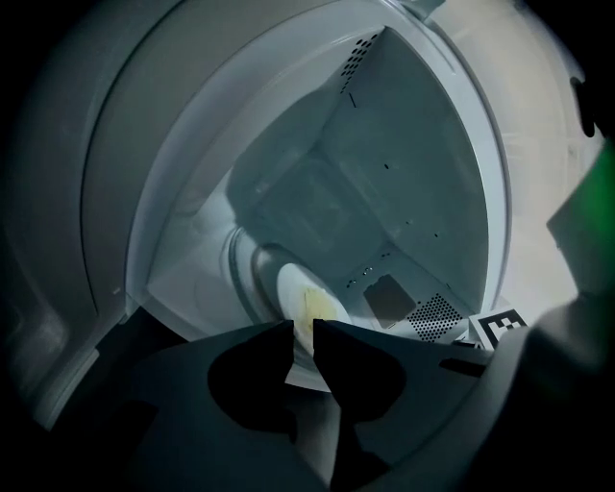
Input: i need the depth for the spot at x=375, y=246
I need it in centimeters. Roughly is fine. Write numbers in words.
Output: thirty-three centimetres
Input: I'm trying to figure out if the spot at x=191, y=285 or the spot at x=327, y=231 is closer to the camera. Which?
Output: the spot at x=191, y=285
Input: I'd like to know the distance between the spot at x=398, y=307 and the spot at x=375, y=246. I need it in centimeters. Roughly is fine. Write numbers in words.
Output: fifteen centimetres
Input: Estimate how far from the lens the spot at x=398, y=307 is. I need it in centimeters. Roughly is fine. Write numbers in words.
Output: twenty-two centimetres
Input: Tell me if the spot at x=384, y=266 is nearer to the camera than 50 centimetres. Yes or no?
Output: yes
